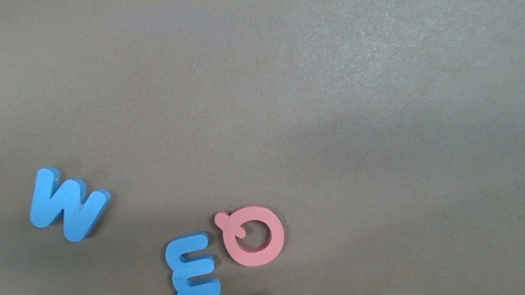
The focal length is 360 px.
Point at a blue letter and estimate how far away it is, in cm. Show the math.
Pixel: (54, 200)
Edge pixels: (33, 192), (97, 219)
Apparent size = √((97 - 33)² + (219 - 192)²) = 69 px
Actual size ≈ 3.6 cm
Distance = focal length · actual size / apparent size = 360 · 3.6 / 69 = 18.8 cm
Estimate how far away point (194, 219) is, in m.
0.20
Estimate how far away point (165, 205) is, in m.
0.20
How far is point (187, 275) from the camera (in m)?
0.19
